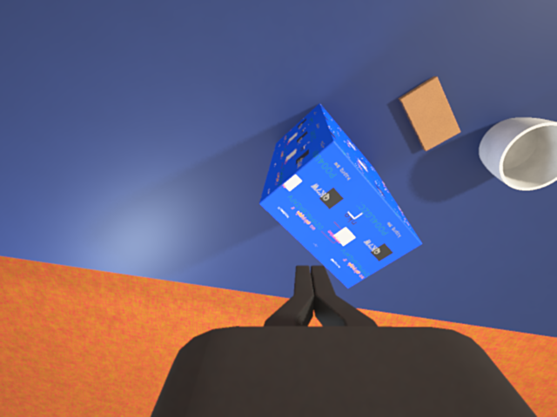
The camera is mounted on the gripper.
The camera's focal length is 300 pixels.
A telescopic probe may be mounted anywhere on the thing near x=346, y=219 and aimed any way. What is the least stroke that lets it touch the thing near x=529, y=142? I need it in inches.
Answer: 5.6
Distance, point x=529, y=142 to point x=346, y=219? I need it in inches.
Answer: 13.5
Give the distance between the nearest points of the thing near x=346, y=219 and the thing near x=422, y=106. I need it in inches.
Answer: 2.8
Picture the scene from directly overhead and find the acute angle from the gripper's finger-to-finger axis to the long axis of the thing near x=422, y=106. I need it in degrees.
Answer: 56
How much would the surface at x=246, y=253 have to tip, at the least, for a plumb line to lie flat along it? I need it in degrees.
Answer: 90
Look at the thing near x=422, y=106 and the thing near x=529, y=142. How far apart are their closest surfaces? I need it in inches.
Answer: 1.4
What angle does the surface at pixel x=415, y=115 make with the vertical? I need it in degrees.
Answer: 90
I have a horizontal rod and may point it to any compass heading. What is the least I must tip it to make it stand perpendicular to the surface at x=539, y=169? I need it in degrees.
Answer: 4
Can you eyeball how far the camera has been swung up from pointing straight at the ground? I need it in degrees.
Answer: 28
